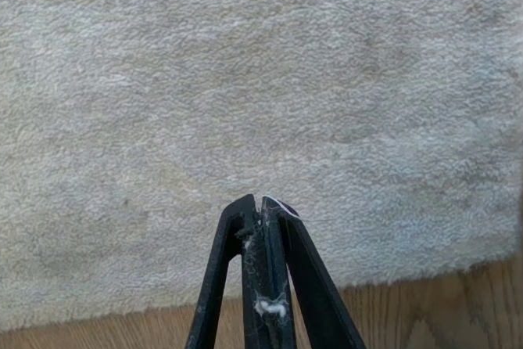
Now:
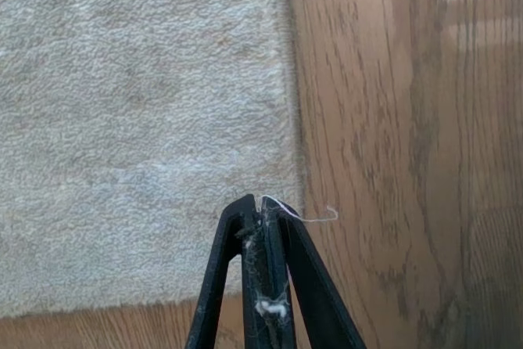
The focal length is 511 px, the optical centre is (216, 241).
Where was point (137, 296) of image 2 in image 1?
[347, 277]
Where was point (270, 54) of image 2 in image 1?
[521, 20]
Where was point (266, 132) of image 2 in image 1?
[506, 103]
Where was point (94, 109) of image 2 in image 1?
[326, 81]
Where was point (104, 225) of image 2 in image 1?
[319, 203]
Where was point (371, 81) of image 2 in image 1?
out of view
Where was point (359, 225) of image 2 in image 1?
out of view
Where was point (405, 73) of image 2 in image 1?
out of view
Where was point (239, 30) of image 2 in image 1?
out of view
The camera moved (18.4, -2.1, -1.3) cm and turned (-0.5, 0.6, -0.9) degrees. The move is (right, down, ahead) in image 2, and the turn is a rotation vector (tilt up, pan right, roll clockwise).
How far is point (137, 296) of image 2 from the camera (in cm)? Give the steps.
In image 1: (347, 277)
Lens distortion: small
Without the rotation = (347, 277) rotated by (0.5, -0.6, 0.9) degrees = (341, 274)
Disparity in x = 341 - 137 = 204 px
Pixels from centre = 341 - 216 = 125 px
Depth = (focal length * move right - pixels from centre * move ahead) / disparity = (511 * 18.4 - 125 * (-1.3)) / 204 = (9402.4 - (-162.5)) / 204 = 9564.9 / 204 = 46.9 cm
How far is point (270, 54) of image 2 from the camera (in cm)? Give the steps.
In image 1: (521, 20)
Lens distortion: small
Without the rotation = (521, 20) rotated by (0.5, -0.6, 0.9) degrees = (518, 21)
Disparity in x = 518 - 270 = 248 px
Pixels from centre = 518 - 216 = 302 px
Depth = (focal length * move right - pixels from centre * move ahead) / disparity = (511 * 18.4 - 302 * (-1.3)) / 248 = (9402.4 - (-392.6)) / 248 = 9795 / 248 = 39.5 cm
